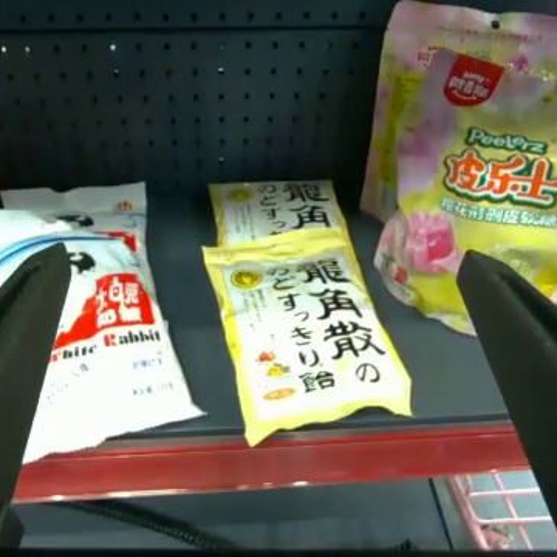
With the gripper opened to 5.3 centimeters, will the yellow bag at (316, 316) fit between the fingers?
No.
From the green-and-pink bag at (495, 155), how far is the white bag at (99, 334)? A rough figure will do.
~28 centimeters.
